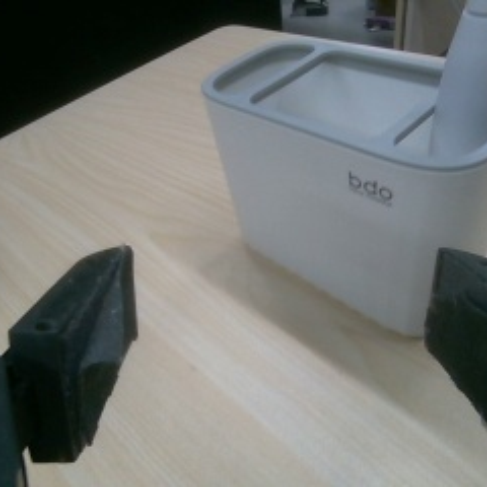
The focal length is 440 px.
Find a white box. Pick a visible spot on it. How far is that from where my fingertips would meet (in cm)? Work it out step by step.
Where the fingertips would meet: pixel (275, 269), depth ≈ 11.2 cm
White box: pixel (350, 203), depth ≈ 18.9 cm
Forward = object depth - fingertip depth = 18.9 - 11.2 = 7.7 cm
Right of the fingertips ≈ 3.8 cm
Down from the fingertips ≈ -2.3 cm
Total distance = √(forward² + right² + down²) = √(7.7² + 3.8² + (-2.3)²) = 8.9 cm
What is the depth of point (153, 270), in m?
0.300
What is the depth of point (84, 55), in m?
0.958
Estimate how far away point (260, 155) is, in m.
0.216
